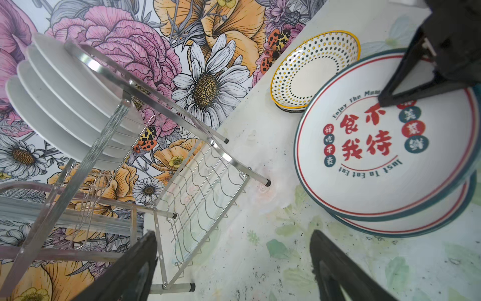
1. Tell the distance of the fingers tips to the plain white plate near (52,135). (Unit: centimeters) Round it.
roughly 26 cm
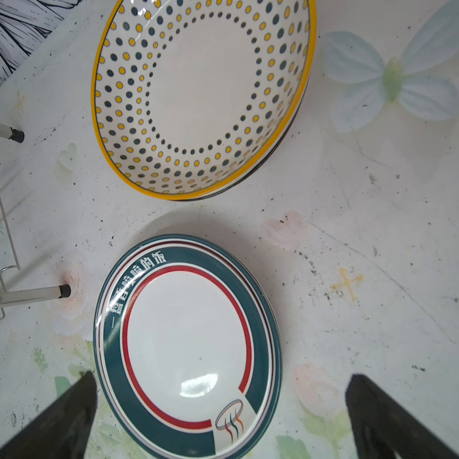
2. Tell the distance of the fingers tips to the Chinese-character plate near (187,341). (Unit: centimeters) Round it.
roughly 17 cm
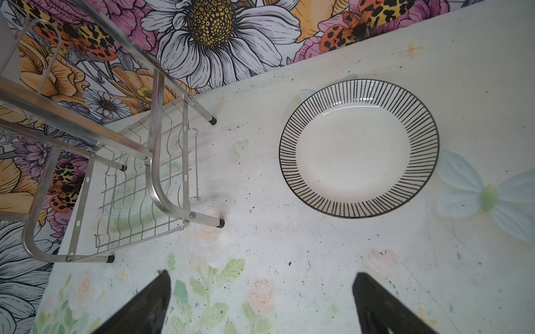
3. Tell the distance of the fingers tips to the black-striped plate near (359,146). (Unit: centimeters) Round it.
roughly 27 cm
